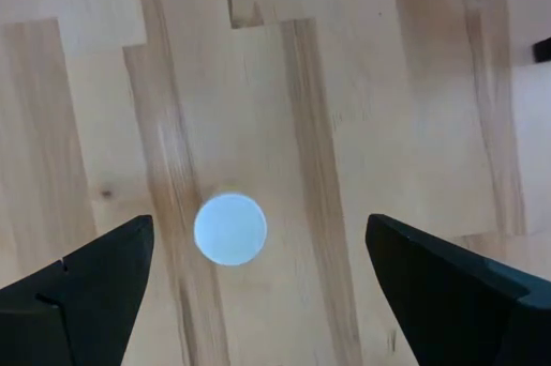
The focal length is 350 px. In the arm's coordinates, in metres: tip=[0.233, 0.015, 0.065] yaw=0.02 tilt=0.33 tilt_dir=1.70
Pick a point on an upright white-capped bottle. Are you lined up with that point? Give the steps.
Upright white-capped bottle: at (229, 229)
Going straight down, the gripper lands at: (267, 224)
Error right in the picture: about -0.013 m
Error up in the picture: about -0.003 m
Picture right, in the arm's axes = (cos(yaw), sin(yaw)) = (cos(0.02), sin(0.02)) = (1.000, 0.020)
Picture up, in the arm's axes = (-sin(yaw), cos(yaw)) = (-0.020, 1.000)
Move = error right * picture right + error up * picture up = -0.013 * (1.000, 0.020) + (-0.003) * (-0.020, 1.000) = (-0.013, -0.003) m
Target = tip + move = (0.233, 0.015) + (-0.013, -0.003) = (0.220, 0.012) m
Length of the move = sqrt((-0.013)^2 + (-0.003)^2) = 0.013 m
Lined up (within 0.02 m)? 0.013 < 0.02, so yes
